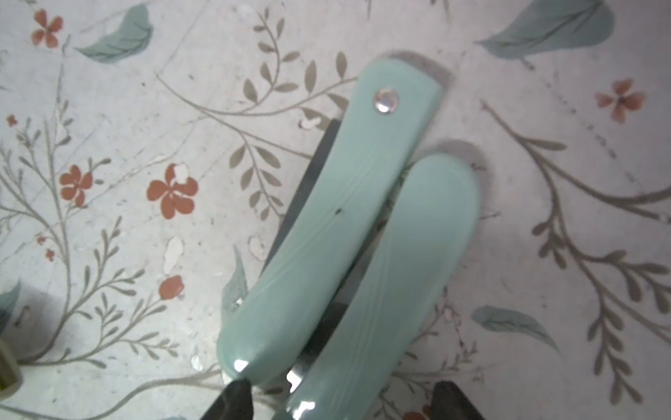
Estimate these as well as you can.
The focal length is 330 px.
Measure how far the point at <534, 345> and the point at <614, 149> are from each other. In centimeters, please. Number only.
5.5
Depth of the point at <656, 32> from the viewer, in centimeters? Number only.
8.7
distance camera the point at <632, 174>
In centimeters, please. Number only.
8.8
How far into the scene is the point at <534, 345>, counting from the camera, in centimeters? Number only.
9.3
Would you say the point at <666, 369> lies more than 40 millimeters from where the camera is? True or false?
True.
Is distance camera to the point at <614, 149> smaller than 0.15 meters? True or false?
True.
